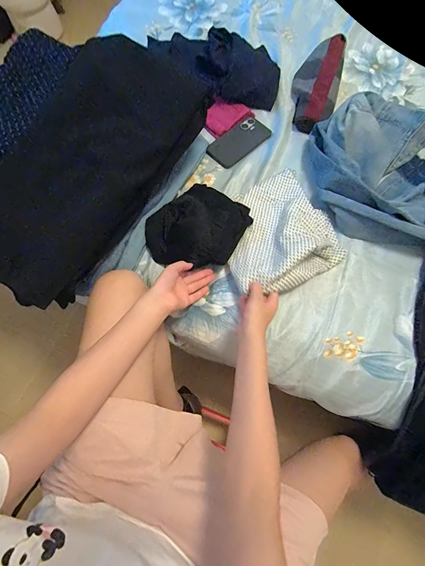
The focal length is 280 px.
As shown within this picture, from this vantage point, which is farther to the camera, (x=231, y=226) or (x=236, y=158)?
(x=236, y=158)

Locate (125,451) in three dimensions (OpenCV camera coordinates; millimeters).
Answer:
(-131, 255, 425)

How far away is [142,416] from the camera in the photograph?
1.570 ft

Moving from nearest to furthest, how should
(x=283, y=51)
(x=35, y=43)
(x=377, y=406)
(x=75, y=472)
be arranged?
1. (x=75, y=472)
2. (x=377, y=406)
3. (x=35, y=43)
4. (x=283, y=51)

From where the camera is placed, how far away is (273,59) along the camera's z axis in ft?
2.48

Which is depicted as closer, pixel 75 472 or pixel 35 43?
pixel 75 472

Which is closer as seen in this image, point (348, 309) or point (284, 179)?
point (348, 309)

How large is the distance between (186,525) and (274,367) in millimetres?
275

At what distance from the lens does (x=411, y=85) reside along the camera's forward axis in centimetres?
75.7

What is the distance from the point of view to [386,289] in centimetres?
56.0

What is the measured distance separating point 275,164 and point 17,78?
550mm

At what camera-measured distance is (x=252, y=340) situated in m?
0.44

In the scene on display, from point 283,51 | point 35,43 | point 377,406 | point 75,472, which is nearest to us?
point 75,472

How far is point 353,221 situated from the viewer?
0.59m

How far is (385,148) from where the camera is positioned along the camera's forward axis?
62.0 cm

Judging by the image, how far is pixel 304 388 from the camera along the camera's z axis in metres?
0.54

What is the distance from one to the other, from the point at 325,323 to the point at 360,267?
0.15 meters

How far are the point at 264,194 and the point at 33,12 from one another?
178.7cm

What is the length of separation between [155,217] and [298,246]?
11.20 inches

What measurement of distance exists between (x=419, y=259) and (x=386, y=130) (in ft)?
1.09

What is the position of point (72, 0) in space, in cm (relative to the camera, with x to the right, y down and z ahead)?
(-78.4, -157.9, 157.3)

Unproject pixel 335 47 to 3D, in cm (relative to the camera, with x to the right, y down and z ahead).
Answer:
(31.8, -60.5, 72.5)

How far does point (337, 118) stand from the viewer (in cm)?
61.2
